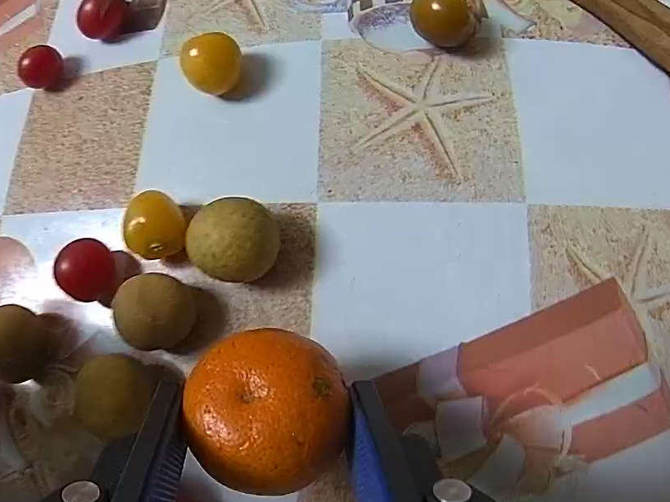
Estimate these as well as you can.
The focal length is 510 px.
Prompt: Scanning the image column by column from right to left, which do you reach first, the tan fruit at <232, 240> or the red tomato at <85, 267>?
Response: the tan fruit

Prompt: Starting from the centre of the picture, which direction leads toward the red tomato at <85, 267>, right or left?
Response: left

Prompt: To get the long wooden back scratcher centred in the shot as soon as possible, should the camera turn right or left?
Response: right

Prompt: A pointer held at the long wooden back scratcher should indicate the tan fruit at <232, 240>. Which way in the image does it aim horizontally, left or right?
Response: left

